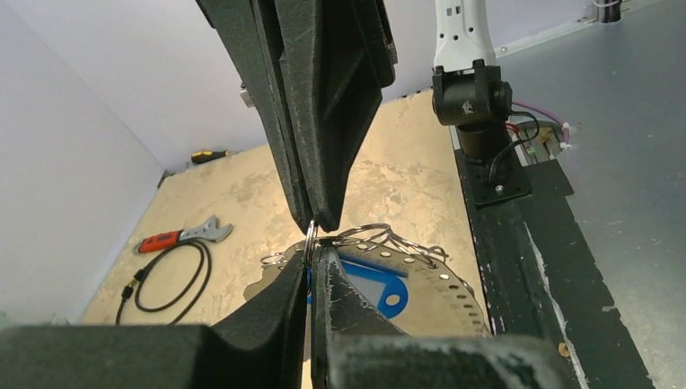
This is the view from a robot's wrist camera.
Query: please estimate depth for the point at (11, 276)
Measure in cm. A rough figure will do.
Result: Depth: 65 cm.
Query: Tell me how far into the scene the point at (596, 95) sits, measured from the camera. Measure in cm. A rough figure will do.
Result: I'd estimate 55 cm.
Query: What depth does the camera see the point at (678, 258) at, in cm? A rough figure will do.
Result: Depth: 36 cm.
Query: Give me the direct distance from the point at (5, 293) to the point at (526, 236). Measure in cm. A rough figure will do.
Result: It comes to 81 cm.
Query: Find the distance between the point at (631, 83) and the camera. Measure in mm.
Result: 534 mm or so.
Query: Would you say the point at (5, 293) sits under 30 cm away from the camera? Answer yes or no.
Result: No.
